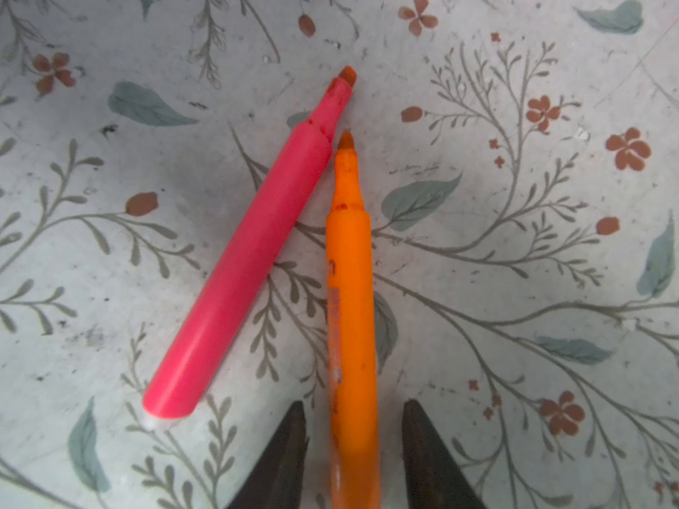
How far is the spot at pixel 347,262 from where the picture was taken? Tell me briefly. Somewhere near 8.8 centimetres.
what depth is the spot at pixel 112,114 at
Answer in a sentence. The camera is 10.5 centimetres from the spot at pixel 112,114.
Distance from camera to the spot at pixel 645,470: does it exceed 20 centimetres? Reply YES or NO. NO
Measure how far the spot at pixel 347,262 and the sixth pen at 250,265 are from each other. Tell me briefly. Looks like 3.0 centimetres.
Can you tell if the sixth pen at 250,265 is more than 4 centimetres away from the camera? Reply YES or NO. YES
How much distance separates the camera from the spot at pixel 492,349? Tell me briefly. Approximately 10.0 centimetres.
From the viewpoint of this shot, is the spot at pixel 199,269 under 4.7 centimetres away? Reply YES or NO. NO
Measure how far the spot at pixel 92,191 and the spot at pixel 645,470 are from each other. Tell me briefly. Approximately 21.7 centimetres.
